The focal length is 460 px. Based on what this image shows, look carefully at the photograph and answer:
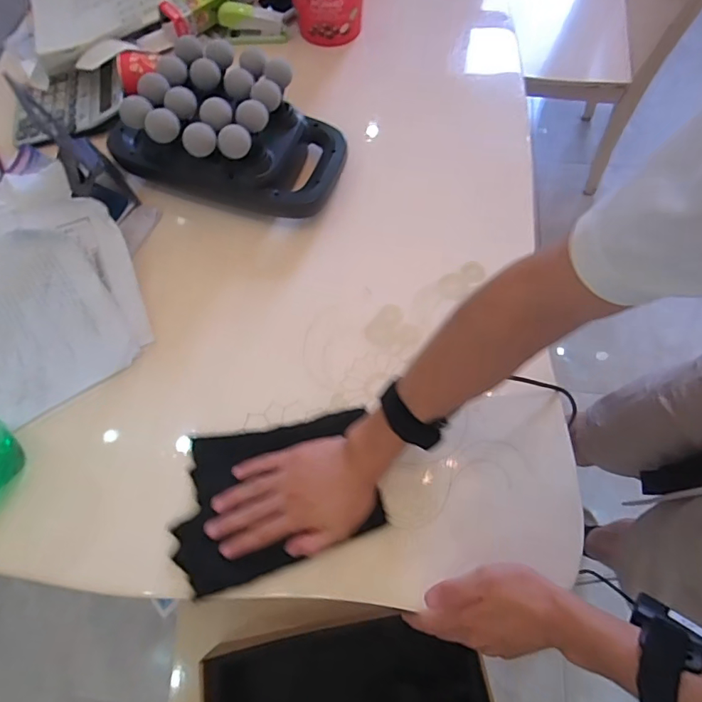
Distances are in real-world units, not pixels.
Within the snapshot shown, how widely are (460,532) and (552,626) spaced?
10.3 cm

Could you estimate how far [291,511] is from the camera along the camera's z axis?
457mm

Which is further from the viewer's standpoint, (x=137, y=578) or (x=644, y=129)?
(x=644, y=129)

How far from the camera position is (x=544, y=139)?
1.484 m

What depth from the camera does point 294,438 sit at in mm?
492

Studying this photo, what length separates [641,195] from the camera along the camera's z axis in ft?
0.741

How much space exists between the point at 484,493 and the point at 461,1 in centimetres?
116.4

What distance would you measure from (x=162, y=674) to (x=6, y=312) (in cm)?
93.7

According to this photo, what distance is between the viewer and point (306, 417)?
0.511 meters

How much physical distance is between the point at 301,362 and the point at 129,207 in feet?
1.058

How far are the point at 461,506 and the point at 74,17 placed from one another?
955 millimetres

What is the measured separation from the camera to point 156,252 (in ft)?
1.870

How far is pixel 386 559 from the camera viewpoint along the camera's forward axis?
461 mm

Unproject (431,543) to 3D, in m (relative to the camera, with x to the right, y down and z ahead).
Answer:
(0.077, 0.182, 0.465)

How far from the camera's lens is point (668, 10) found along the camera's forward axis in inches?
41.56

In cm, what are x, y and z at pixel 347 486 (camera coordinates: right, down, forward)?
(-0.4, 12.6, 45.4)

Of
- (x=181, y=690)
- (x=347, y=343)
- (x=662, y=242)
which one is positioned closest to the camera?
(x=662, y=242)

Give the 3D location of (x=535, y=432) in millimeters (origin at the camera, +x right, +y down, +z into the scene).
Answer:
(194, 83, 498)

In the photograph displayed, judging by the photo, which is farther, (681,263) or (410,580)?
(410,580)

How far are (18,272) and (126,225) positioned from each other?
0.139 meters

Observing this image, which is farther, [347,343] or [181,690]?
[181,690]

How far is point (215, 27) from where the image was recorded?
0.705m

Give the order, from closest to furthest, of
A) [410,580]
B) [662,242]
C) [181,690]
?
[662,242] → [410,580] → [181,690]
